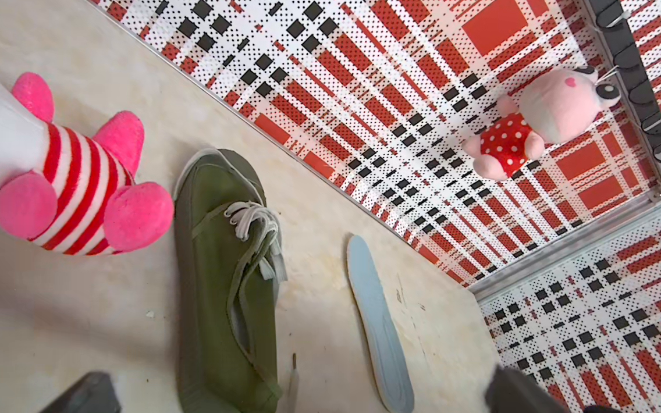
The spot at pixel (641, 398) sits 77.1 centimetres from the camera.
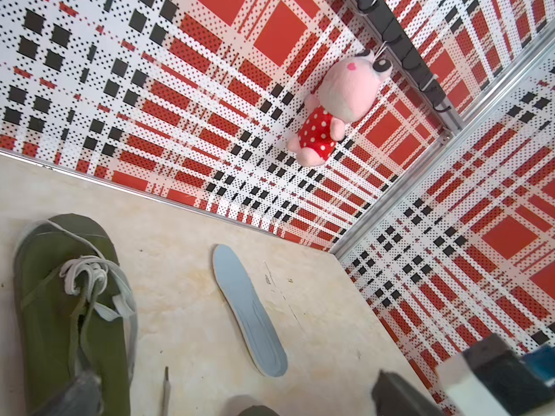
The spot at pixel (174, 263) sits 43.8 centimetres from the camera.
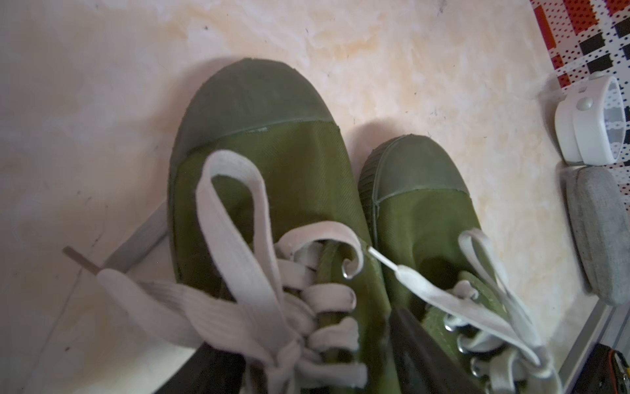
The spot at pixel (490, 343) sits 10.8 centimetres from the camera.
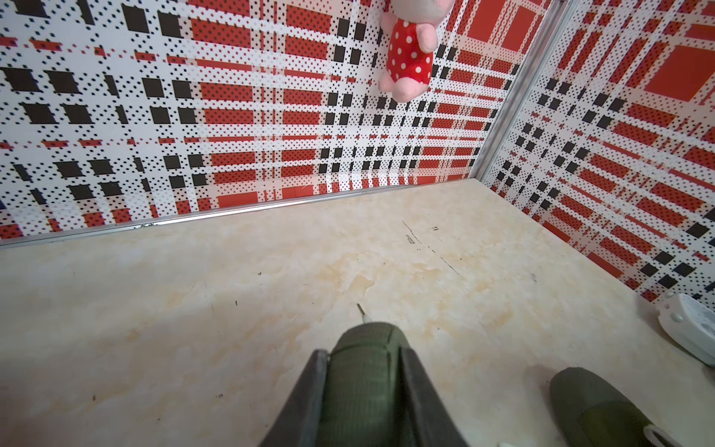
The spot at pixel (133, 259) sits 31.9 centimetres from the camera.
